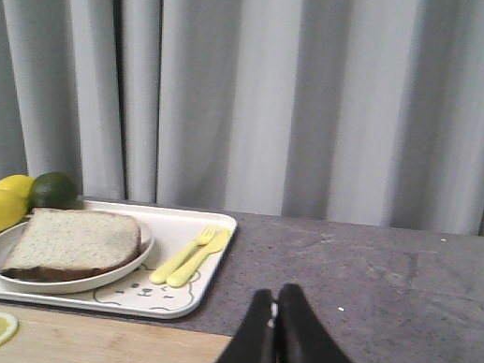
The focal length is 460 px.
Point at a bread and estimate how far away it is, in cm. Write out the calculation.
Pixel: (65, 244)
Endpoints: (16, 243), (139, 248)
Size in pixels = √((139 - 16)² + (248 - 243)²) = 123 px
Real size ≈ 13.8 cm
Depth = focal length · real size / size in pixels = 460 · 13.8 / 123 = 51.6 cm
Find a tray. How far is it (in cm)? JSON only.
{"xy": [133, 296], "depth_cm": 53.1}
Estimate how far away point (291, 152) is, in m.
0.753
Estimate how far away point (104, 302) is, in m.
0.517
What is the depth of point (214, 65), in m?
0.745
